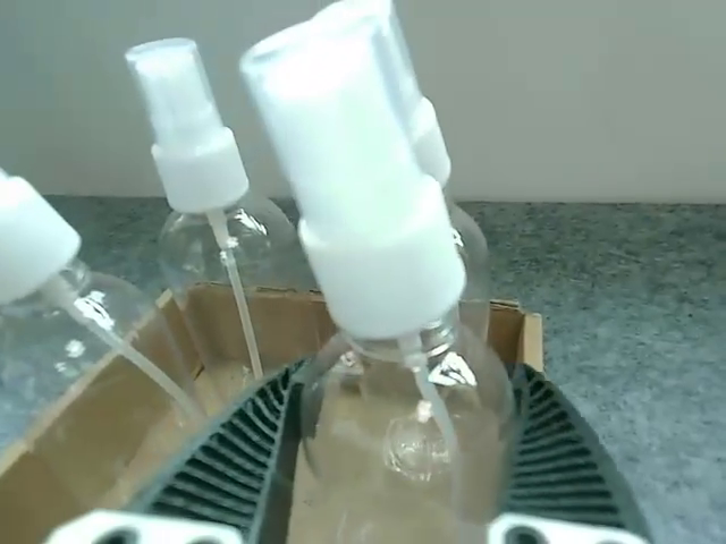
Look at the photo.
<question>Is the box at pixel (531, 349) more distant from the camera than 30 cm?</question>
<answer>No.</answer>
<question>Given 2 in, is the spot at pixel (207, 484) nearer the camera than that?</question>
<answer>No.</answer>
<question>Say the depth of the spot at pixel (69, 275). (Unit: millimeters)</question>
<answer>Around 112 mm.</answer>
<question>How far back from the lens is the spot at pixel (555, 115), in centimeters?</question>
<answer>Around 30.1 cm.</answer>
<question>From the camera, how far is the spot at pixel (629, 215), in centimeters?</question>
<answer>Around 30.2 cm.</answer>
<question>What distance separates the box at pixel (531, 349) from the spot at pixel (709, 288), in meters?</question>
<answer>Around 0.132 m.</answer>
